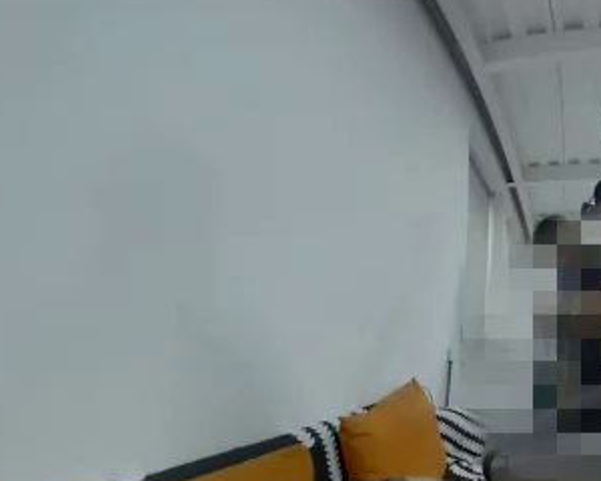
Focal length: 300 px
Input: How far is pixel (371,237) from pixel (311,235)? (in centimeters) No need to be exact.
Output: About 30 centimetres
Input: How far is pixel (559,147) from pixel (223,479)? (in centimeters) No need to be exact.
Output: About 361 centimetres
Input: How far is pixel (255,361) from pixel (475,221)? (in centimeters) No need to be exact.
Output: About 272 centimetres
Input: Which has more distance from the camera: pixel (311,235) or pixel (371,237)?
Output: Pixel (371,237)
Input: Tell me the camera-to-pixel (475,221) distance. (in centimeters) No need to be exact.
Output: About 264 centimetres
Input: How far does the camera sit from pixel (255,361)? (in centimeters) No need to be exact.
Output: About 62 centimetres
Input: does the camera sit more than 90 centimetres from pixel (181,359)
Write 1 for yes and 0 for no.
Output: 0
